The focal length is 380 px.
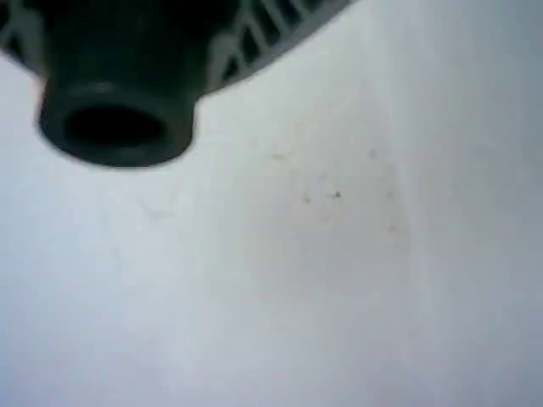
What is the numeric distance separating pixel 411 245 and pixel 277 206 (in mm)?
90

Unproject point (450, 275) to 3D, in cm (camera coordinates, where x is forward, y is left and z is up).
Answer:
(24.6, -11.7, -5.0)

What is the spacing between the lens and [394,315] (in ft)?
0.805

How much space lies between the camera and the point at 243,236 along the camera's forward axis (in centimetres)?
25.7

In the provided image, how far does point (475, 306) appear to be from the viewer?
24.3 cm

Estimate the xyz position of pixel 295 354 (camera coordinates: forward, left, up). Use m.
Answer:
(0.246, -0.019, -0.100)

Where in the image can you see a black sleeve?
[114,122]

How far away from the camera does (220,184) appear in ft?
0.862

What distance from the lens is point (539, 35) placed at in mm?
261

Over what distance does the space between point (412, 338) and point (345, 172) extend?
0.372ft

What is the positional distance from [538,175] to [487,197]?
1.42 inches

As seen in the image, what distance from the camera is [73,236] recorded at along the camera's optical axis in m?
0.265

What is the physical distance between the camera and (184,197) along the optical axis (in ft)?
0.863

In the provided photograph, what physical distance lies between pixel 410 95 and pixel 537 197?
0.105 metres

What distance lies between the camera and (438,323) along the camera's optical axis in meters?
0.243
